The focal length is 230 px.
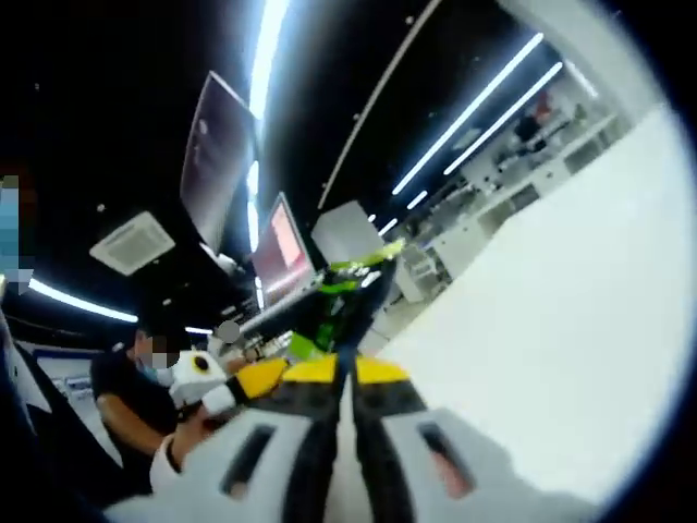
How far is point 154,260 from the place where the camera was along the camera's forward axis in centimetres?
238.8

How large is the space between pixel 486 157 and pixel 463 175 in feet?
2.382

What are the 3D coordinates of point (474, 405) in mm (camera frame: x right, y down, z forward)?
(100, 116, 130)

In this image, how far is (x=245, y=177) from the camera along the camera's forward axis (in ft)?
1.803

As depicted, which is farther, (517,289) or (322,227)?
(322,227)

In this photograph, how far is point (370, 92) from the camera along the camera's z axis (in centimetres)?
233.3

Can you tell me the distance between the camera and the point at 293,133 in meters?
2.479

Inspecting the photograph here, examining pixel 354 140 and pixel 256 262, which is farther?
pixel 354 140

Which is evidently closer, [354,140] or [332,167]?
[354,140]

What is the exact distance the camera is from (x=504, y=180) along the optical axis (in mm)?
3712

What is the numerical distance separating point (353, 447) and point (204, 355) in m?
0.209

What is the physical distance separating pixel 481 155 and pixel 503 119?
103.1cm

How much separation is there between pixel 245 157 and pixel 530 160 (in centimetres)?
498.1

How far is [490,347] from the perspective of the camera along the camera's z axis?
0.190m

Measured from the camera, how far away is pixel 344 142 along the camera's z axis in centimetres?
315.4

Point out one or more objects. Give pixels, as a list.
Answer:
- person (125,392)
- packet (351,281)
- white table (545,327)

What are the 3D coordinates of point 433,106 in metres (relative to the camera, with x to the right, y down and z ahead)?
(1.471, -2.565, 3.008)

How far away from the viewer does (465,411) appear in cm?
13.1
